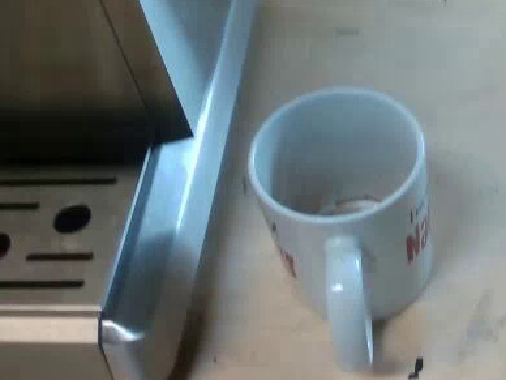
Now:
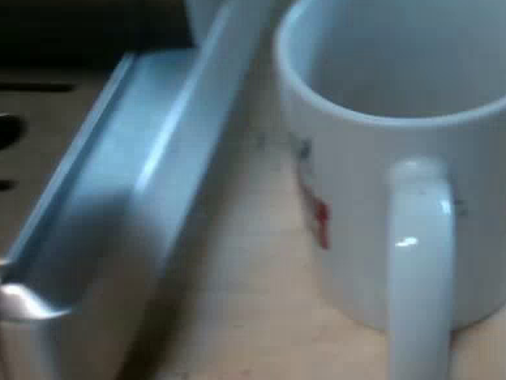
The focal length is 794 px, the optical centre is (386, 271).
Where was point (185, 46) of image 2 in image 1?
[186, 135]
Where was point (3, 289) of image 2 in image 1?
[101, 324]
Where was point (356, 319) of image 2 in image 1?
[321, 314]
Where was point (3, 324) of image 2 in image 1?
[104, 345]
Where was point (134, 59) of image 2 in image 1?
[154, 152]
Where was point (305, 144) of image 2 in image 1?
[273, 224]
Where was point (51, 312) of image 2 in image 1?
[132, 335]
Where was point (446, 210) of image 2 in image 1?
[358, 267]
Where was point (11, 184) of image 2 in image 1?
[91, 255]
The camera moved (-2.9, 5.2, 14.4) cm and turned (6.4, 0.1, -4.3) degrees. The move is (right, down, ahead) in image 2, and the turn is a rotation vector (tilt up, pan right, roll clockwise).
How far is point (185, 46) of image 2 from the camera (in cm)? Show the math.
In image 1: (186, 135)
Lens distortion: small
Corrected for the turn = (186, 135) rotated by (-6.4, -0.1, 4.3) degrees = (195, 210)
Shift in y = 210 - 46 = 164 px
Pixels from centre = 210 - 271 = -61 px
Depth = (focal length * move down - pixels from centre * move ahead) / shift = (794 * 5.2 - (-61) * 14.4) / 164 = (4128.8 - (-878.4)) / 164 = 5007.2 / 164 = 30.5 cm
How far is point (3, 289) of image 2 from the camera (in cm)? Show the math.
In image 1: (101, 324)
Lens distortion: small
Corrected for the turn = (101, 324) rotated by (-6.4, -0.1, 4.3) degrees = (89, 392)
Shift in y = 392 - 289 = 103 px
Pixels from centre = 392 - 271 = 121 px
Depth = (focal length * move down - pixels from centre * move ahead) / shift = (794 * 5.2 - 121 * 14.4) / 103 = (4128.8 - 1742.4) / 103 = 2386.4 / 103 = 23.2 cm
